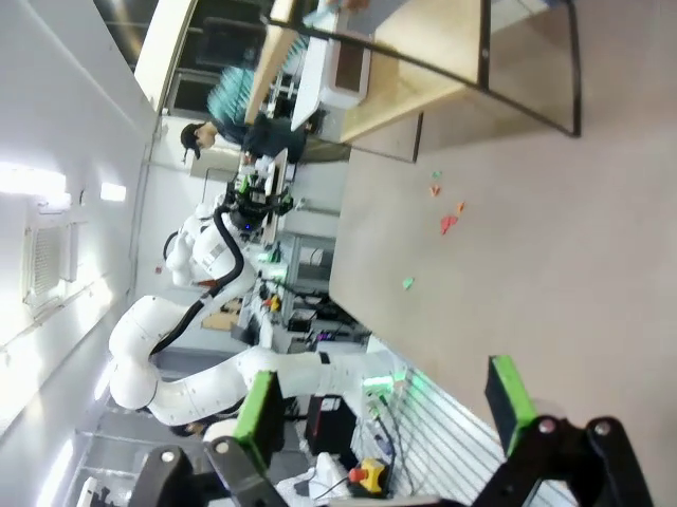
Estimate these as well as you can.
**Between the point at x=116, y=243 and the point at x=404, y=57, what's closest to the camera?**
point at x=404, y=57

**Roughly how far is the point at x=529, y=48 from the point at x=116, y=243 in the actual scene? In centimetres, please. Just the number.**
522.6

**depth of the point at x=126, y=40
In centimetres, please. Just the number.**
452.8

